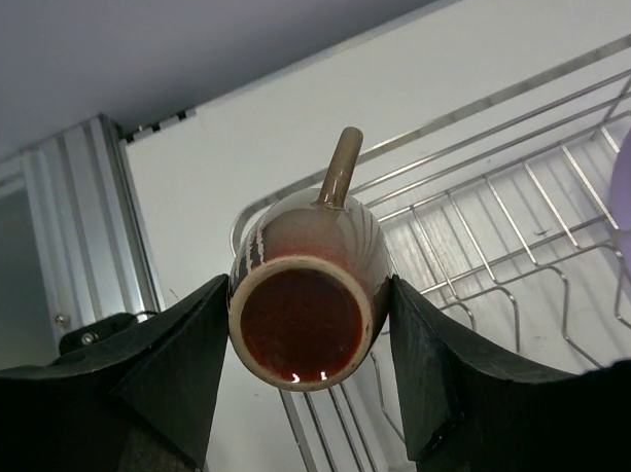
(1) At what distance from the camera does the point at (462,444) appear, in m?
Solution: Approximately 0.067 metres
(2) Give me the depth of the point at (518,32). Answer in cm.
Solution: Approximately 34.4 centimetres
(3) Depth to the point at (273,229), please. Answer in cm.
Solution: Approximately 12.5 centimetres
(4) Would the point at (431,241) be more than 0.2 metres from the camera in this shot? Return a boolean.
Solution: True
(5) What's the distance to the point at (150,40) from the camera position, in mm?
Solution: Approximately 340 millimetres
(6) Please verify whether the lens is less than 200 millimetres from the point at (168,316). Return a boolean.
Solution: True
